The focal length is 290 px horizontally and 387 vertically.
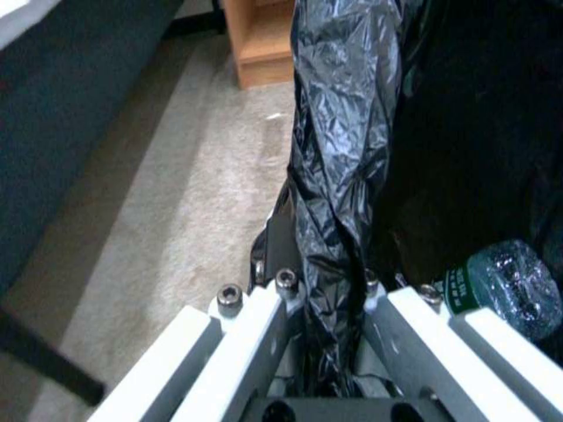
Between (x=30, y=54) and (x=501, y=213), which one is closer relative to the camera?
(x=501, y=213)

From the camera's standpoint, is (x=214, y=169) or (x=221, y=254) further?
(x=214, y=169)

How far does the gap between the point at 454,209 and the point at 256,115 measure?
1.965 feet

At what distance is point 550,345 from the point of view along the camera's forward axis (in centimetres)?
17.4

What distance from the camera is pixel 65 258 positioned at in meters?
0.60

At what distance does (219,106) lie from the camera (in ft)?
2.66

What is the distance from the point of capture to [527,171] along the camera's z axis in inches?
7.21

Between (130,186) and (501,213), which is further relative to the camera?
(130,186)

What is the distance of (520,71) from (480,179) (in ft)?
0.20

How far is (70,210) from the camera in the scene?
0.68 meters

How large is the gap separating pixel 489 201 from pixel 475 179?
0.60 inches

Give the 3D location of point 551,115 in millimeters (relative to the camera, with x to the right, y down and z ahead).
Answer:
(157, -41, 164)

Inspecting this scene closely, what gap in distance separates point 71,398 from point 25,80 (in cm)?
34.9

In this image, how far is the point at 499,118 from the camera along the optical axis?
0.600 ft

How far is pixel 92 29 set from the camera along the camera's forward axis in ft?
1.41

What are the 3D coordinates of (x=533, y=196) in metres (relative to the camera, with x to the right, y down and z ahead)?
(0.164, -0.007, 0.184)

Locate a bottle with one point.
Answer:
(507,287)

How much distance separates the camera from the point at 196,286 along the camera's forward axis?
507 millimetres
